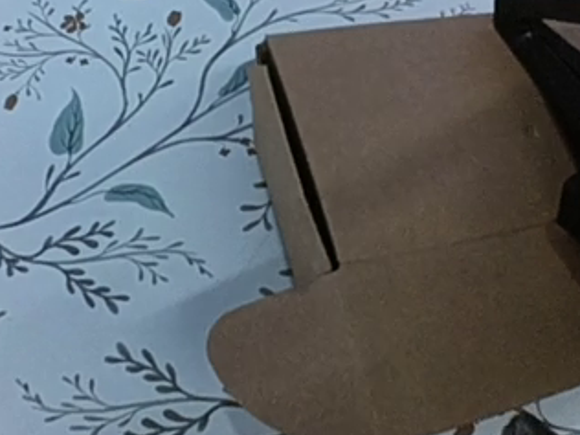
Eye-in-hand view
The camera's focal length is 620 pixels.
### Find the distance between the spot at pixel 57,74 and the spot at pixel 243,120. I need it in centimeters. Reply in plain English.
The straight-line distance between the spot at pixel 57,74 and the spot at pixel 243,120 is 8.4 cm.

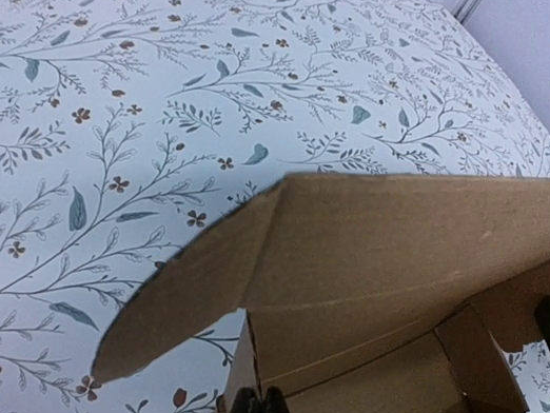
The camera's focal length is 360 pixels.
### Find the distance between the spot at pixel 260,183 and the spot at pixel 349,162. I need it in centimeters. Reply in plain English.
The straight-line distance between the spot at pixel 260,183 and the spot at pixel 349,162 is 8.9 cm.

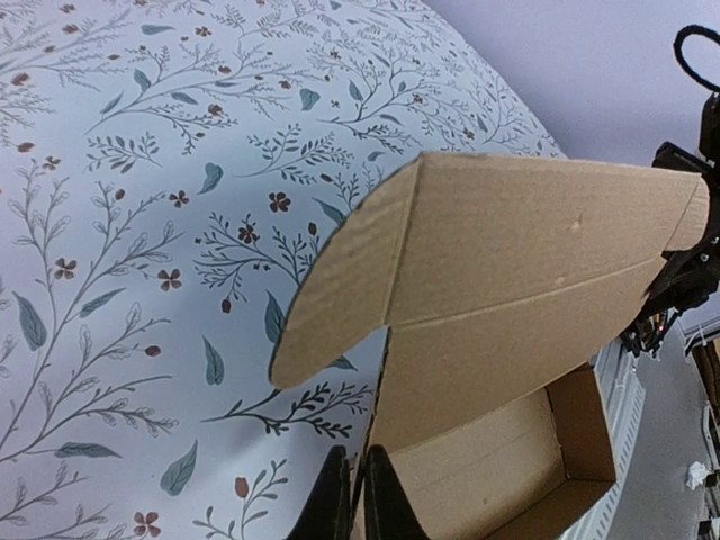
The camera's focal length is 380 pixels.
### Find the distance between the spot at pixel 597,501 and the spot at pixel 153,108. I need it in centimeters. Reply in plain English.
The straight-line distance between the spot at pixel 597,501 and the spot at pixel 153,108 is 42.3 cm.

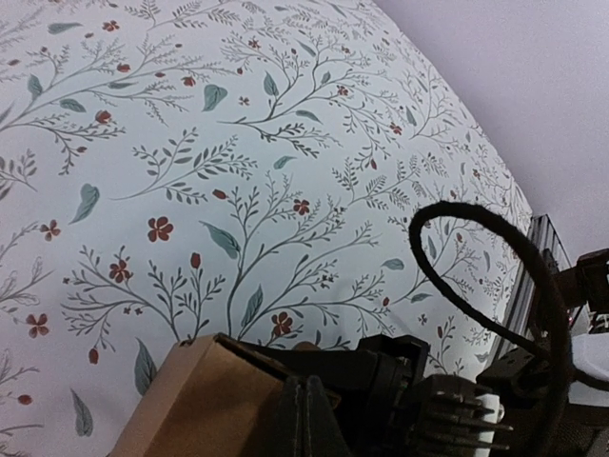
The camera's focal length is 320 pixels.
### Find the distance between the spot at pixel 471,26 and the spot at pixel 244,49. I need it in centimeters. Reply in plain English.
The straight-line distance between the spot at pixel 471,26 and the spot at pixel 244,49 is 45.7 cm.

